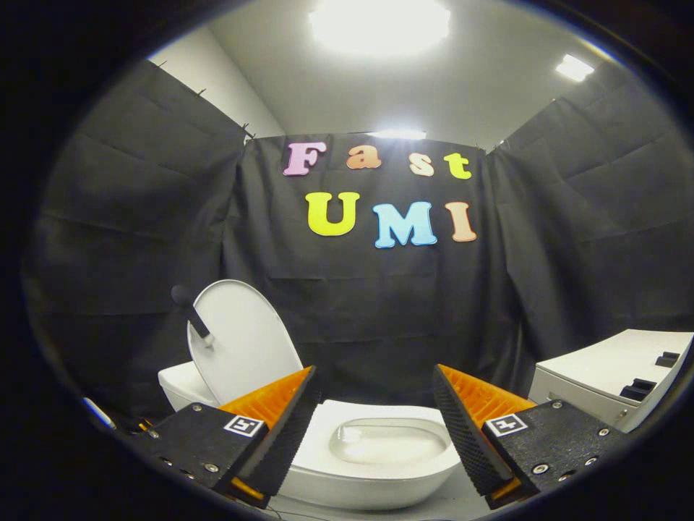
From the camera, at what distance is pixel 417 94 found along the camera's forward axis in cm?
201.2

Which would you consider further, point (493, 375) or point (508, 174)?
point (508, 174)

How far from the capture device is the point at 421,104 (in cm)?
213.3

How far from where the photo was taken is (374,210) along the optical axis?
137.5 centimetres

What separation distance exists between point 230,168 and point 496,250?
1.776m

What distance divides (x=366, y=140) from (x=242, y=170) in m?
0.922

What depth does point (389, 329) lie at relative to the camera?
1.129 metres

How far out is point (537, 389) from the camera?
0.348 metres

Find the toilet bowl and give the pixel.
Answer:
(383, 462)

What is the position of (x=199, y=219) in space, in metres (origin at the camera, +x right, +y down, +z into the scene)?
(-0.778, -0.246, 1.050)

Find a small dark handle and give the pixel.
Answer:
(191, 312)

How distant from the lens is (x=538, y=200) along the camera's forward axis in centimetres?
96.6

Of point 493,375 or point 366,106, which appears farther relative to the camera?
point 366,106

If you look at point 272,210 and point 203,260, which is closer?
point 203,260

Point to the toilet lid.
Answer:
[245, 344]

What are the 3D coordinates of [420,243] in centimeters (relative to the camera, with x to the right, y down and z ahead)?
(41.3, -11.3, 129.4)

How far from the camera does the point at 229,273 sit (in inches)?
44.89

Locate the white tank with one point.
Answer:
(184,383)

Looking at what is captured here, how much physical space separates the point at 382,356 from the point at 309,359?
0.363m

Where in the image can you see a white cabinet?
(611, 380)

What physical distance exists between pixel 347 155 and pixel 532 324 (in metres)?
1.626

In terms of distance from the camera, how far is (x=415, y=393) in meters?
1.011
